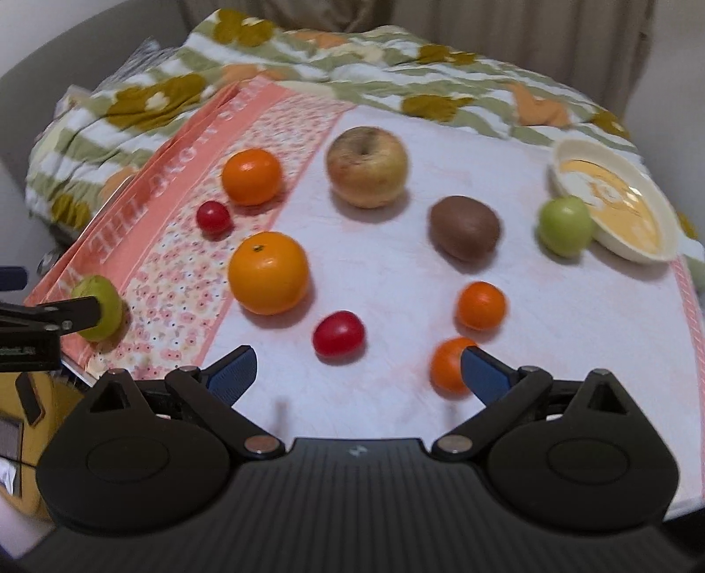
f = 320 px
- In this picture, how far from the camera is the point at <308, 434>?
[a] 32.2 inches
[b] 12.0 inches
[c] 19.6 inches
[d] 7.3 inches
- [d]
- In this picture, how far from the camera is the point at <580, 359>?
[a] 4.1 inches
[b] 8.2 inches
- [b]
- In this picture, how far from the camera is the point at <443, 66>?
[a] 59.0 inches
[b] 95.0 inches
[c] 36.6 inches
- [c]
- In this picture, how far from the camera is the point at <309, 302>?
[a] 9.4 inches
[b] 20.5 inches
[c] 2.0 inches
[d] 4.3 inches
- [a]
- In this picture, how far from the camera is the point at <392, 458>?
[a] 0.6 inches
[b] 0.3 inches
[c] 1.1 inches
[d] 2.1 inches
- [d]
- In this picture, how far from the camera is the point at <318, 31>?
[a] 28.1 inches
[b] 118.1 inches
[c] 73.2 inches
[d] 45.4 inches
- [d]
